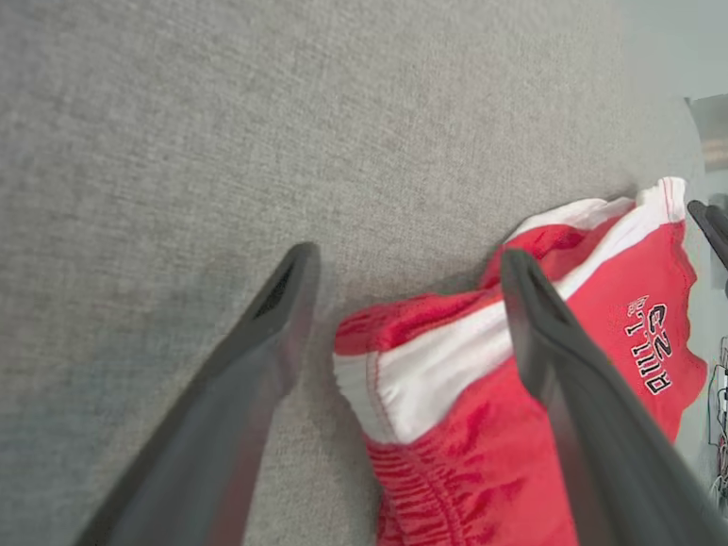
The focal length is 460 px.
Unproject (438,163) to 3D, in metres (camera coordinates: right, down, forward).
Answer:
(0.027, -0.039, 0.162)

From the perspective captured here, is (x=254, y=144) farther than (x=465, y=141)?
No

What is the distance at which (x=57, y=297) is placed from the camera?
91 mm

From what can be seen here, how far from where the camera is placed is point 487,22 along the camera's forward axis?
0.596 feet

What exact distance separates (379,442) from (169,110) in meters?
0.09

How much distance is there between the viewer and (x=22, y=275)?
0.09m

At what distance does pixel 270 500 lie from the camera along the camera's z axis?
5.05 inches

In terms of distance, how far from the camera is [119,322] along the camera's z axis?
0.10m

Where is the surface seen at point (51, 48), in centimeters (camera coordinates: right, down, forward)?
(-5.9, -4.2, 8.5)

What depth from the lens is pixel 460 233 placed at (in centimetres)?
17.2

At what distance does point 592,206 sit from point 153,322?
216mm

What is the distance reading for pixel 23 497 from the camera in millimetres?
91

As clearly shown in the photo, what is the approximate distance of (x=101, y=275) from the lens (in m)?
0.10

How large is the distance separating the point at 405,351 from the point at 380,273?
0.04 metres

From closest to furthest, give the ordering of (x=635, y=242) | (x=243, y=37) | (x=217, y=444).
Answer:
(x=217, y=444)
(x=243, y=37)
(x=635, y=242)

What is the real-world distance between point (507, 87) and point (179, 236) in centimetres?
15.4

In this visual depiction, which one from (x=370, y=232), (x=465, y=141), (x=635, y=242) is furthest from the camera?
(x=635, y=242)

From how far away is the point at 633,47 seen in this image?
0.34 meters

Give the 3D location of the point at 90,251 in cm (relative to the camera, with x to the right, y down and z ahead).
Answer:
(-5.4, -0.4, 9.3)

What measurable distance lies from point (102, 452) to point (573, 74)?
270mm

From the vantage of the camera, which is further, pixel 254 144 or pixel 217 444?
pixel 254 144

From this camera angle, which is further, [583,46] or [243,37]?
[583,46]

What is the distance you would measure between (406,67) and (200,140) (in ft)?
0.26
